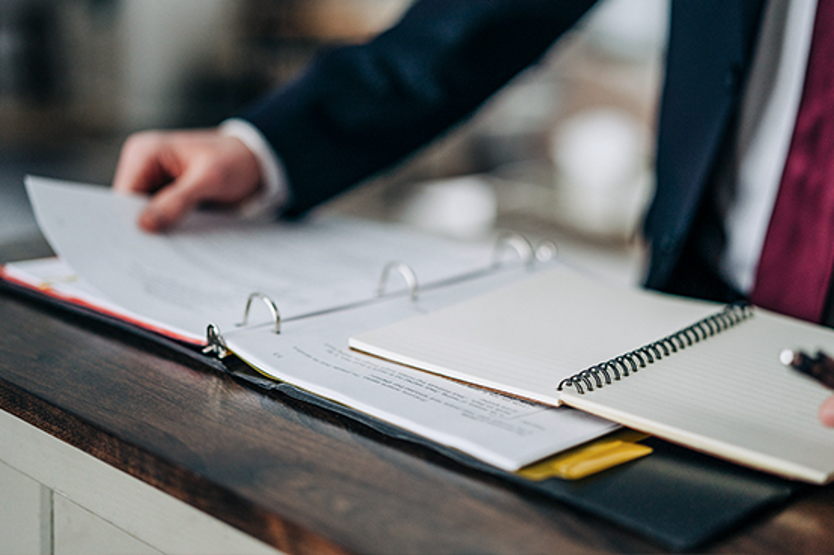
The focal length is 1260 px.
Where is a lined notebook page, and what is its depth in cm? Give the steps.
Location: (532, 331)
Opposite edges: (351, 346), (718, 307)
Span in the image = √((718 - 351)² + (346 - 307)²) = 369 px
True span ≈ 21.1 cm
Distance = focal length × true span / span in the image = 1260 × 21.1 / 369 = 72.0 cm
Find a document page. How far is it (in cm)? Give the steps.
Location: (231, 259)
Opposite edges: (45, 236), (488, 263)
Span in the image = √((488 - 45)² + (263 - 236)²) = 444 px
True span ≈ 30.8 cm
Distance = focal length × true span / span in the image = 1260 × 30.8 / 444 = 87.4 cm
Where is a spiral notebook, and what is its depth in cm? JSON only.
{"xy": [639, 367], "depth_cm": 66.7}
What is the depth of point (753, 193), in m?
0.937
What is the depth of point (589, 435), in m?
0.612
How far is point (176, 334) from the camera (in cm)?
72.9
